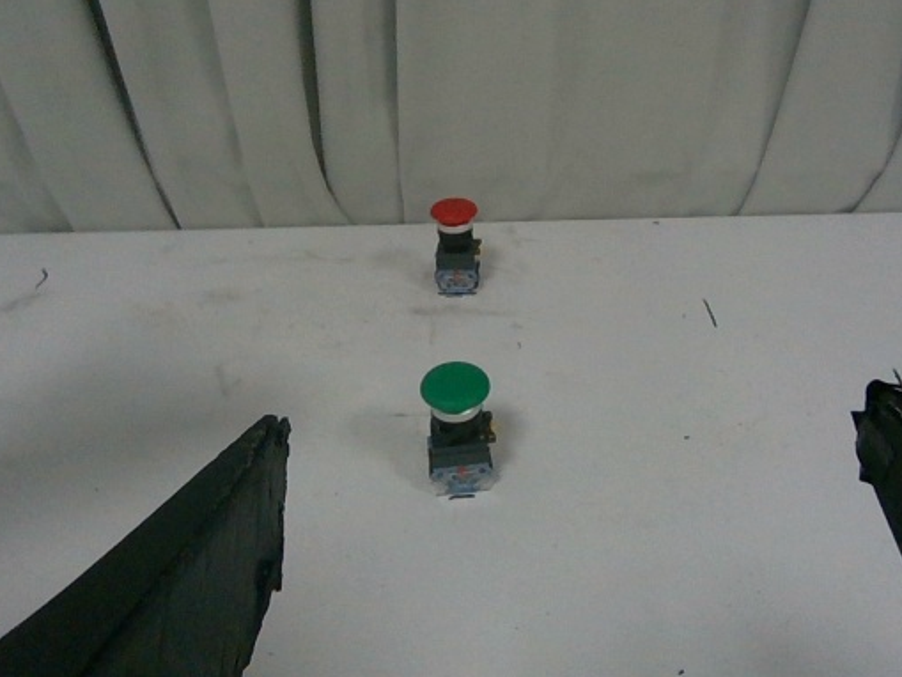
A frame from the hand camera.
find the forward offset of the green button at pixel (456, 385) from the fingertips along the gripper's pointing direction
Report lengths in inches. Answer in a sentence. The remaining forward travel before the fingers are even with the green button at pixel (456, 385) is 8.8 in.
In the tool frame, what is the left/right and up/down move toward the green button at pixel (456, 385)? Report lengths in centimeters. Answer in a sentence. To center the green button at pixel (456, 385) on the tool axis, the gripper moves 2.7 cm left and 18.2 cm down.
